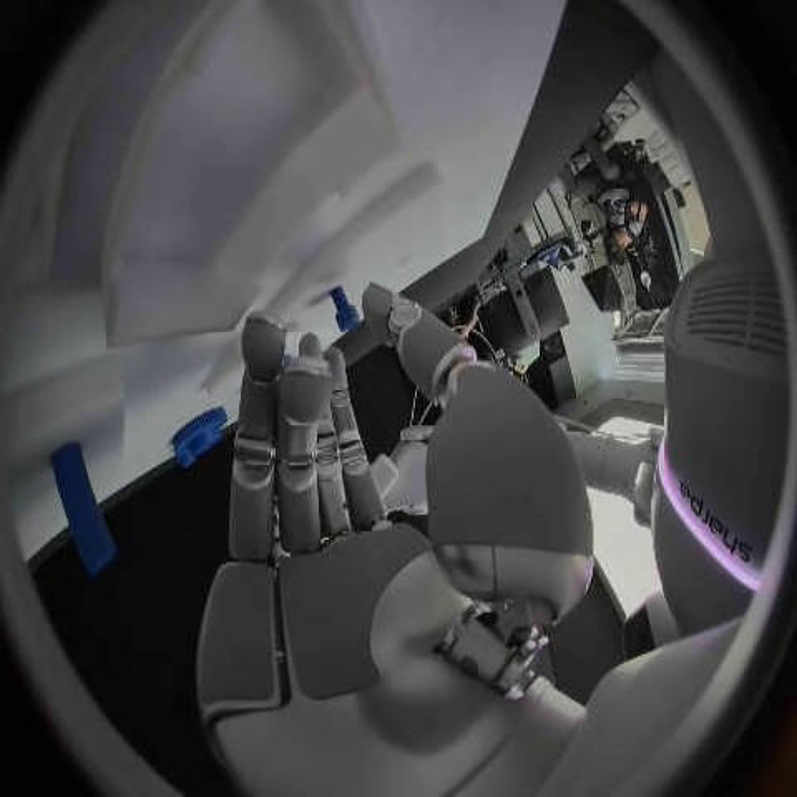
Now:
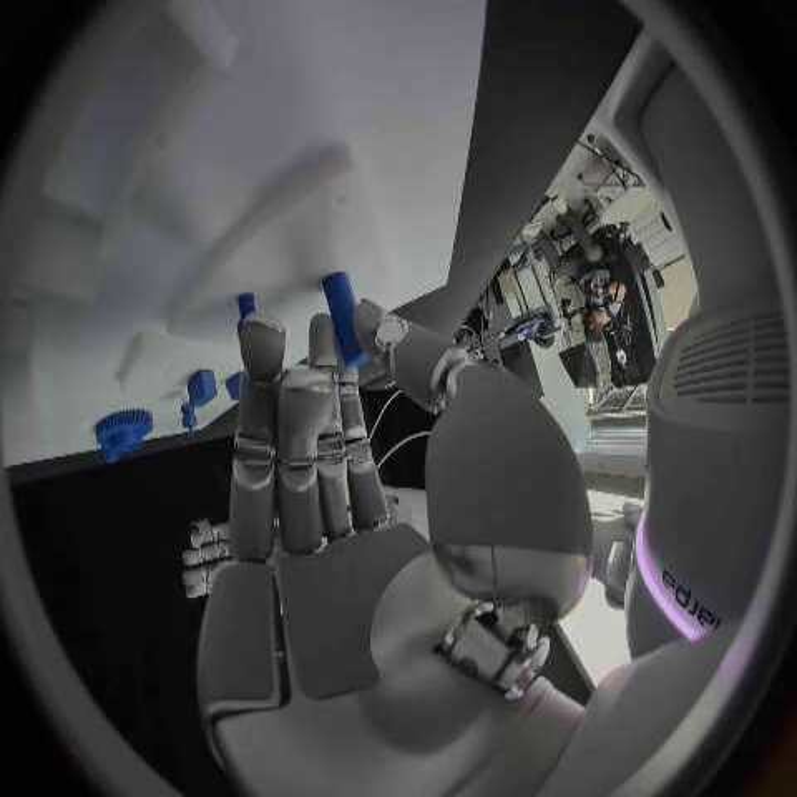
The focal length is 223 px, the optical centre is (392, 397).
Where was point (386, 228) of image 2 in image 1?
[447, 208]
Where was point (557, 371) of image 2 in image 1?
[581, 295]
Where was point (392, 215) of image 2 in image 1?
[454, 198]
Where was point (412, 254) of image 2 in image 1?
[461, 221]
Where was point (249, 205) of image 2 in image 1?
[356, 211]
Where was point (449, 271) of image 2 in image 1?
[486, 227]
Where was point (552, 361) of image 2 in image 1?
[575, 286]
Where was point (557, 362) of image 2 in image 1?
[580, 287]
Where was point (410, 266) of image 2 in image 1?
[458, 230]
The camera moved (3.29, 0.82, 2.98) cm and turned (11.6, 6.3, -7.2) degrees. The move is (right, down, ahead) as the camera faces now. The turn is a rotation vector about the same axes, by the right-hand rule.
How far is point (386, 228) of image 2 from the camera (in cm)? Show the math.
Same point in image 1: (447, 208)
Lens distortion: too large to triangulate
Depth by eye ≈ 10.5 cm
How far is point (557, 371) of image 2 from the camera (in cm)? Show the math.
Same point in image 1: (581, 295)
Lens distortion: too large to triangulate
Depth by eye ≈ 275.8 cm
